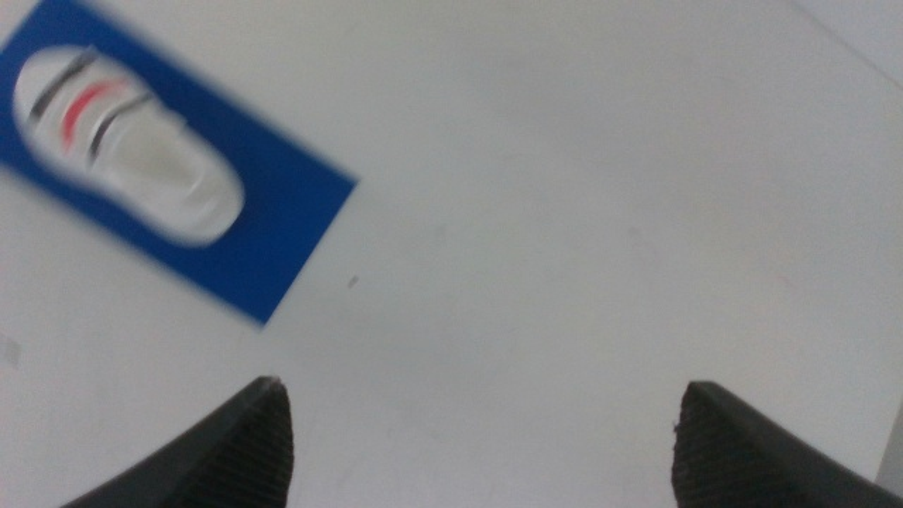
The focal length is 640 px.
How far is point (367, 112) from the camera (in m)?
0.393
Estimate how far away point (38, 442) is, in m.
0.324
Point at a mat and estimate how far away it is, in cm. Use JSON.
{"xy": [275, 212], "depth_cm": 37.0}
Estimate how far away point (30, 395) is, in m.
0.326
